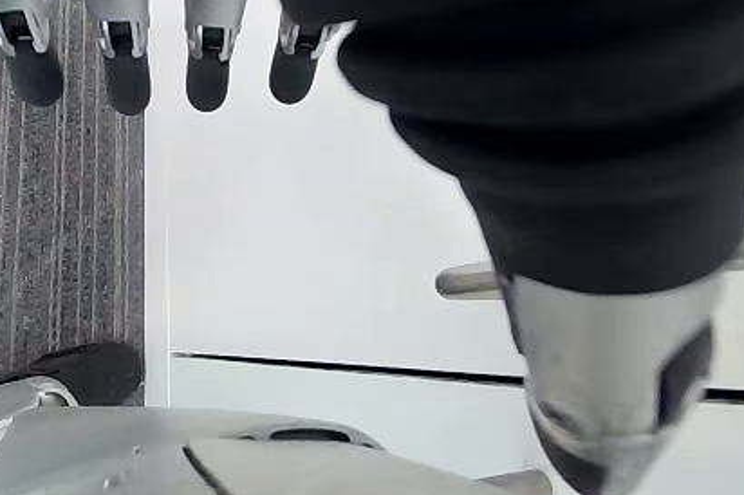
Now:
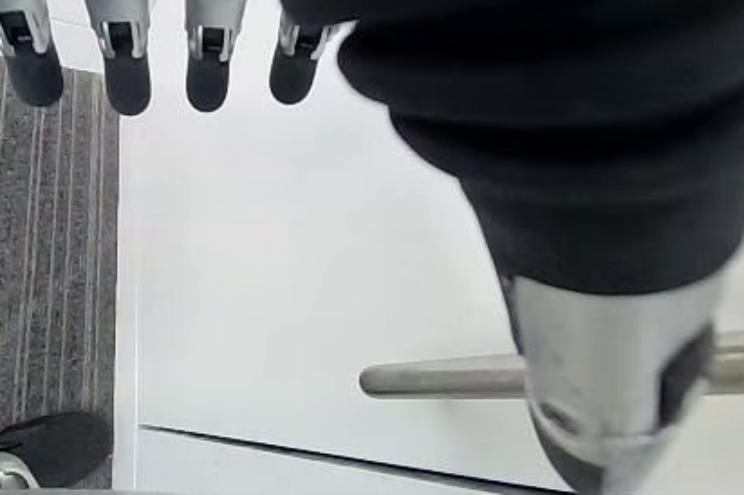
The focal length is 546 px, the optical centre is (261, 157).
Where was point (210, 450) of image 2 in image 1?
[245, 371]
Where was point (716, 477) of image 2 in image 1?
out of view
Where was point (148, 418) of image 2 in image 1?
[180, 345]
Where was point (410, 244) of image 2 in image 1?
hidden
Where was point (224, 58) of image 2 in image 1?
on the gripper
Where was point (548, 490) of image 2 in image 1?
hidden
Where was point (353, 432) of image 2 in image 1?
[408, 347]
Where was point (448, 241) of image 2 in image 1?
hidden
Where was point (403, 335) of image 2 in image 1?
[466, 250]
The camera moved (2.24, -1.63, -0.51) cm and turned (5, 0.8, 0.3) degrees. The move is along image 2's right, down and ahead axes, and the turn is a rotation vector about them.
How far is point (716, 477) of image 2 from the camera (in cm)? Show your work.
Match in image 1: out of view, so can't triangulate
Depth by eye: about 11.9 cm
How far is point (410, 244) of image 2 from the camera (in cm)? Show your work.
Match in image 1: hidden, so can't triangulate
Depth by eye: about 23.2 cm
